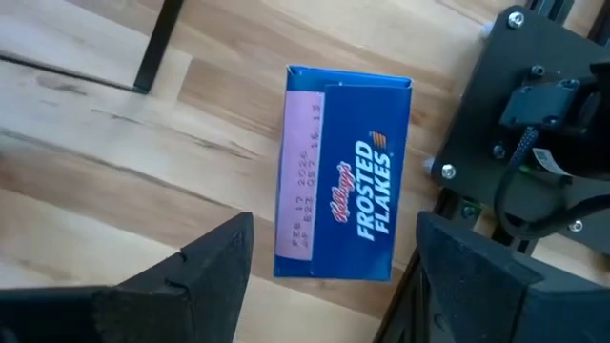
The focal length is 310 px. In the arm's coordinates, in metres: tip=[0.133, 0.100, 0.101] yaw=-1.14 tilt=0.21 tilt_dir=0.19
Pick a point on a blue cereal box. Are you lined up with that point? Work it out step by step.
Blue cereal box: pixel (345, 210)
Going straight down, the gripper lands at: (340, 225)
Error right in the image ≈ 0.000 m
Error up in the image ≈ 0.008 m
Image right, in the arm's axes = (cos(yaw), sin(yaw)) = (cos(-1.14), sin(-1.14)) = (0.418, -0.909)
Image up, in the arm's axes = (-sin(yaw), cos(yaw)) = (0.909, 0.418)
Move = error right × image right + error up × image up = 0.000 × (0.418, -0.909) + 0.008 × (0.909, 0.418) = (0.007, 0.003) m
New position = tip + move = (0.133, 0.100) + (0.007, 0.003) = (0.140, 0.103) m
Distance to move = √(0.007² + 0.003²) = 0.008 m
Lined up (within 0.02 m)? 0.008 < 0.02, so yes
